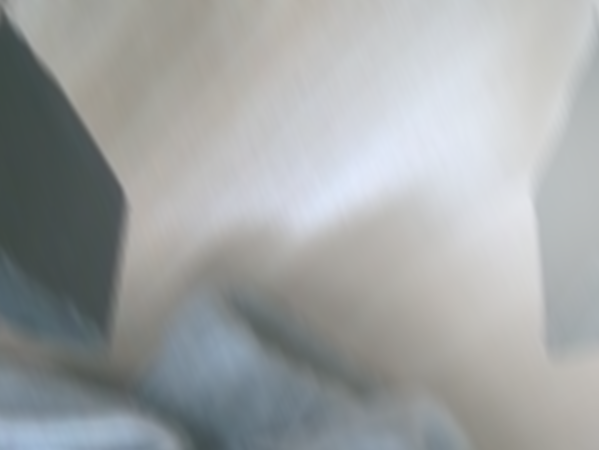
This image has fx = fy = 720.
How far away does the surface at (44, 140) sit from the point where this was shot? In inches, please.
3.5
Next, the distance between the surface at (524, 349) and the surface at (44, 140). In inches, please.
3.7
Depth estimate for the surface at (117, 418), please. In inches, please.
4.6
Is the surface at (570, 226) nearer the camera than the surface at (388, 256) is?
yes
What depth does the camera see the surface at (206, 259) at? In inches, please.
5.5
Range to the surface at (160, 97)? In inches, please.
5.1
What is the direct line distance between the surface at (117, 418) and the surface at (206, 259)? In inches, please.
1.4
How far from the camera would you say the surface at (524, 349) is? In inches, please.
5.4
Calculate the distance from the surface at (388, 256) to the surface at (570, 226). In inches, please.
2.0
